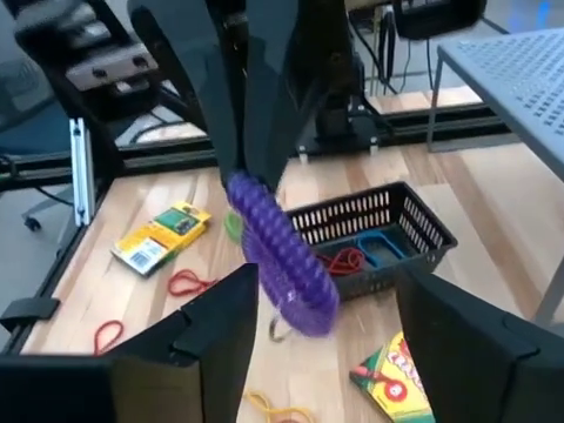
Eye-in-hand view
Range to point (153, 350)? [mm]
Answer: That's 59 mm.
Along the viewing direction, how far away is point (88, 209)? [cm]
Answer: Close to 55.4 cm.
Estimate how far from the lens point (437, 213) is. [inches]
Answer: Roughly 18.3 in from the viewpoint.
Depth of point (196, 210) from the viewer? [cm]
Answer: 51.6 cm or so.
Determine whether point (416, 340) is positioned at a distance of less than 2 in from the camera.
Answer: No.
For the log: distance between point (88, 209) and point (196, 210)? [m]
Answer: I'd say 0.168 m.
